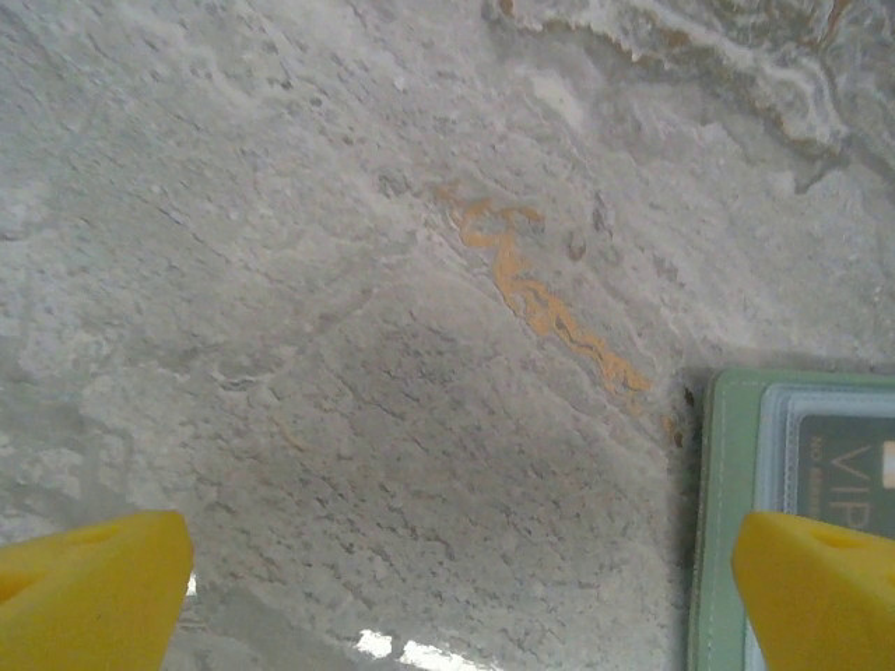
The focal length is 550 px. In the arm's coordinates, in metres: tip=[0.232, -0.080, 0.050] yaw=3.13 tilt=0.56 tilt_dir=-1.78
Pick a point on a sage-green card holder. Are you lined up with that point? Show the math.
Sage-green card holder: pixel (800, 443)
Spot straight below the gripper: (443, 499)
Offset right in the image ≈ 0.082 m
Offset up in the image ≈ 0.014 m
Image right, in the arm's axes = (cos(yaw), sin(yaw)) = (cos(3.13), sin(3.13)) = (-1.000, 0.012)
Image up, in the arm's axes = (-sin(yaw), cos(yaw)) = (-0.012, -1.000)
Move = offset right × image right + offset up × image up = 0.082 × (-1.000, 0.012) + 0.014 × (-0.012, -1.000) = (-0.082, -0.013) m
Goal = tip + move = (0.232, -0.080) + (-0.082, -0.013) = (0.150, -0.093) m
Length of the move = √((-0.082)² + (-0.013)²) = 0.083 m
Lined up (within 0.02 m)? 0.083 ≥ 0.02, so no
